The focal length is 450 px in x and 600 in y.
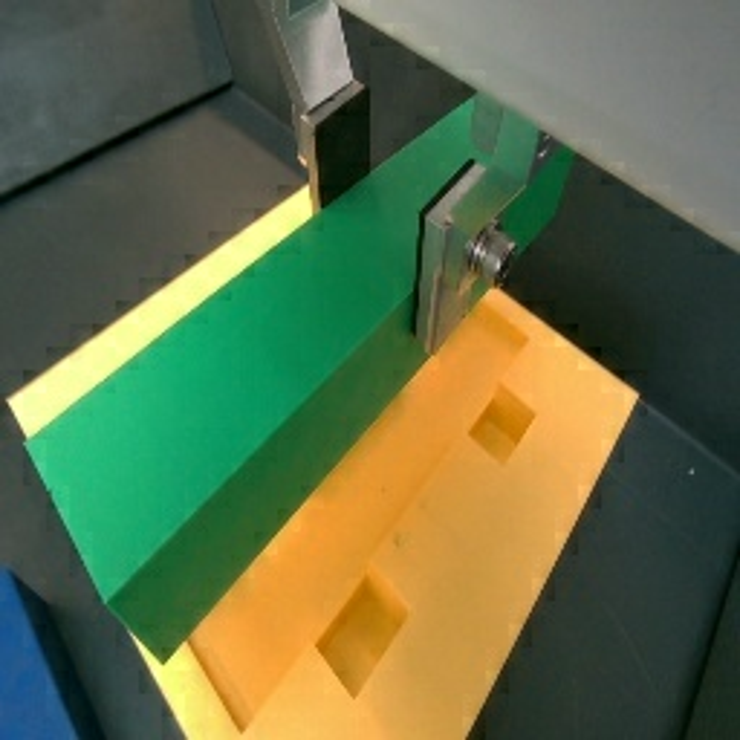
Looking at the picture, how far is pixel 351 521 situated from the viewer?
8.14 inches

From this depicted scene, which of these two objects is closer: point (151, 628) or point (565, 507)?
point (151, 628)

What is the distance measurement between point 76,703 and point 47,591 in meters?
0.062

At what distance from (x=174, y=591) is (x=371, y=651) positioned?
0.109 m

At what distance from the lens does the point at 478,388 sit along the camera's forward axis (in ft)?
0.816

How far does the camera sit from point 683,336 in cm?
27.5

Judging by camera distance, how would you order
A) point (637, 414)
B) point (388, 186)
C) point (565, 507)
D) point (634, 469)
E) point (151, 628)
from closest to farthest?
point (151, 628), point (388, 186), point (565, 507), point (634, 469), point (637, 414)

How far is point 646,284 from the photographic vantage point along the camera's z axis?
0.921 ft

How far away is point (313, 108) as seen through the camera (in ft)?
0.417

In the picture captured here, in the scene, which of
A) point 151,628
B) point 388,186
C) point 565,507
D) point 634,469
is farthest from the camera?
point 634,469

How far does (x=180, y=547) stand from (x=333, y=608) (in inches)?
4.28

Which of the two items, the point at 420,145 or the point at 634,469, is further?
the point at 634,469

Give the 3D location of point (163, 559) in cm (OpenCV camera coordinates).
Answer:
(-3.9, 2.8, 8.9)

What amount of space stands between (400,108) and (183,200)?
19.6 centimetres

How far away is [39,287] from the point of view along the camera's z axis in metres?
0.335

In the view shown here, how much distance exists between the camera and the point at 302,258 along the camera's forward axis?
0.127m

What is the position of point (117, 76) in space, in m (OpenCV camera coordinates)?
(-0.237, -0.213, 0.433)

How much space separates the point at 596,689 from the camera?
217 millimetres

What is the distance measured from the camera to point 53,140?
1.319ft

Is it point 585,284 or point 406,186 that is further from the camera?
point 585,284

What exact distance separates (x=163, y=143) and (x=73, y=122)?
0.076 m

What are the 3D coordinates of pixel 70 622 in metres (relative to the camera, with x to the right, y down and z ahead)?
(-0.145, 0.095, 0.223)

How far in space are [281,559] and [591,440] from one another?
0.508 feet
